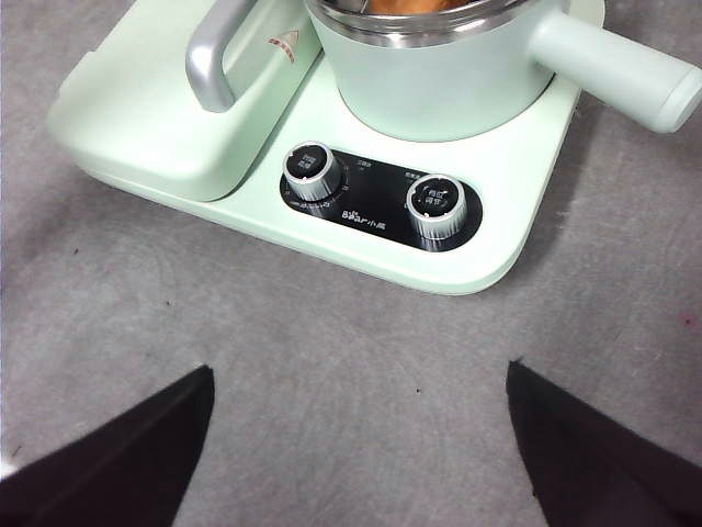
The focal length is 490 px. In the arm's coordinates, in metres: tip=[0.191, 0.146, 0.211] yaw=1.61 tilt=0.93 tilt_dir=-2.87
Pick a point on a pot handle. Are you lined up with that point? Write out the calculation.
Pot handle: pixel (652, 87)
Going straight down, the gripper lands at: (456, 478)
Error right in the image ≈ 0.120 m
Error up in the image ≈ 0.152 m
Image right, in the arm's axes = (cos(yaw), sin(yaw)) = (cos(1.61), sin(1.61)) = (-0.039, 0.999)
Image up, in the arm's axes = (-sin(yaw), cos(yaw)) = (-0.999, -0.039)
Move = error right · image right + error up · image up = 0.120 · (-0.039, 0.999) + 0.152 · (-0.999, -0.039) = (-0.157, 0.114) m
Target = tip + move = (0.191, 0.146) + (-0.157, 0.114) = (0.034, 0.260) m
Length of the move = √((-0.157)² + 0.114²) = 0.194 m
Lined up (within 0.02 m)? 0.194 ≥ 0.02, so no
